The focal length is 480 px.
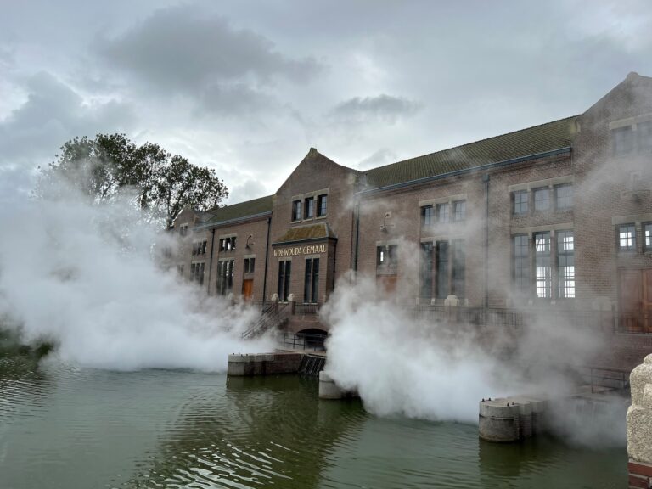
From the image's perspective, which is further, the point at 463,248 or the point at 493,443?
the point at 463,248

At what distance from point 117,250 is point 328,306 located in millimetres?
12138

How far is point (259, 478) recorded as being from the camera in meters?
8.25

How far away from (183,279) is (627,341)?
31.7 meters

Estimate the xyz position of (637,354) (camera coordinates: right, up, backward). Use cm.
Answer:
(850, -300, -1307)

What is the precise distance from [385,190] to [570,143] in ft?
28.5

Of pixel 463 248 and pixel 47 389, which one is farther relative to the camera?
pixel 463 248

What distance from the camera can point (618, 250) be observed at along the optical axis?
15094 mm

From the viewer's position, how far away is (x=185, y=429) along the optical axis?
444 inches

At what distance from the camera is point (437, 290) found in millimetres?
20609

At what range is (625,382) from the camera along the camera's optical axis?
12.8 meters

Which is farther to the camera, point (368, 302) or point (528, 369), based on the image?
point (368, 302)

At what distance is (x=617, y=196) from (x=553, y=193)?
7.73ft

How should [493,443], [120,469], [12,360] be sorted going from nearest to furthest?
1. [120,469]
2. [493,443]
3. [12,360]

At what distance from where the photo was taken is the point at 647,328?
1427 centimetres

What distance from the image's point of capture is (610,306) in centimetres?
1452

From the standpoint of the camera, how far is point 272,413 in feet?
44.1

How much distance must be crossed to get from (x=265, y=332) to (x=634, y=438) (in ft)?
72.2

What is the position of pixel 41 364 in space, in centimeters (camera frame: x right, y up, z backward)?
(-1173, -495, -1969)

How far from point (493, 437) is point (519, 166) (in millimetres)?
11015

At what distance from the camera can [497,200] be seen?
738 inches

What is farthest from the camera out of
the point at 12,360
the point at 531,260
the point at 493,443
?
the point at 12,360

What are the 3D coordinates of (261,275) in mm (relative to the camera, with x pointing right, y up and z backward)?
(-4212, -2010, -31016)
